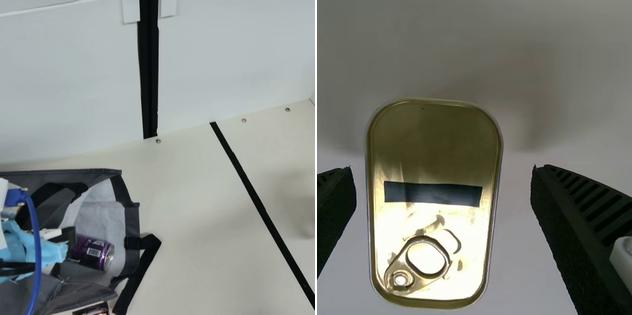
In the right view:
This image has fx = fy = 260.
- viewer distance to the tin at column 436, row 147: 10.8cm
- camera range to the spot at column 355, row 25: 13.4cm
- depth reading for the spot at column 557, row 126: 15.7cm
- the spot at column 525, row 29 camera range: 14.1cm
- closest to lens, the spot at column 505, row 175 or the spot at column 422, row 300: the spot at column 422, row 300
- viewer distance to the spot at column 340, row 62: 13.8cm
